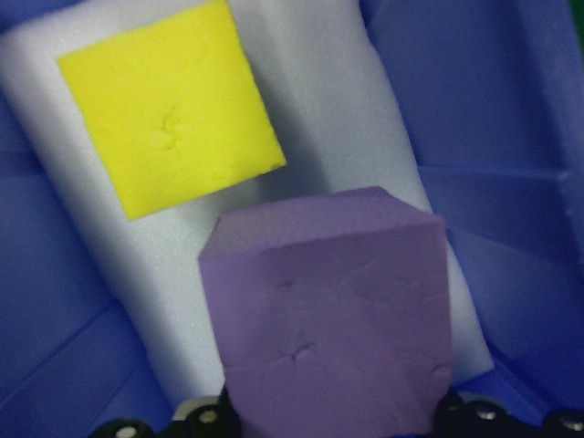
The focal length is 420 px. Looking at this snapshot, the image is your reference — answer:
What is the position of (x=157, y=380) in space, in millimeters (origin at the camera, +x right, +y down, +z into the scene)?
(-75, 87, 228)

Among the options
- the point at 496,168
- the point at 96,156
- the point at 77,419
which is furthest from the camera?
the point at 96,156

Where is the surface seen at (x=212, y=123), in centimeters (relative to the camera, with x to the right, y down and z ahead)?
(-2.9, -3.3, 14.7)

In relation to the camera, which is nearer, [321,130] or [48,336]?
[48,336]

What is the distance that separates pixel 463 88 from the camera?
142 millimetres

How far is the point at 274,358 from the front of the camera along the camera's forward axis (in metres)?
0.105

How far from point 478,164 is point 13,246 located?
0.594 ft

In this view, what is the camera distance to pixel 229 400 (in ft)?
0.375

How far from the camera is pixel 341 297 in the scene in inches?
3.98

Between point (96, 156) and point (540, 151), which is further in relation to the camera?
point (96, 156)

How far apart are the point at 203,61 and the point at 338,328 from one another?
0.324 feet

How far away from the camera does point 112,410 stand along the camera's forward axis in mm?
184

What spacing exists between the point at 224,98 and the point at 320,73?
0.077 metres

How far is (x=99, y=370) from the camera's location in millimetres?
185

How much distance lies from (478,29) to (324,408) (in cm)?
11.3

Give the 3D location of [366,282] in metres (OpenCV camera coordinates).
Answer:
(0.017, 0.015, 0.101)

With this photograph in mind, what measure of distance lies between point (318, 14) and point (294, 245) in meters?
0.147

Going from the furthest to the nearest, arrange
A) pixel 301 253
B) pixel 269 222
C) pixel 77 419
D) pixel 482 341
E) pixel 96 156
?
pixel 482 341
pixel 96 156
pixel 77 419
pixel 269 222
pixel 301 253

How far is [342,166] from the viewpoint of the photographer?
215 mm

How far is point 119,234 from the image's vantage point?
21.5 cm

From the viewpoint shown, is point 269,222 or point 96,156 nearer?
point 269,222

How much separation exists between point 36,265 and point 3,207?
1.04 inches

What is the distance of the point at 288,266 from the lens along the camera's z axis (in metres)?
0.099
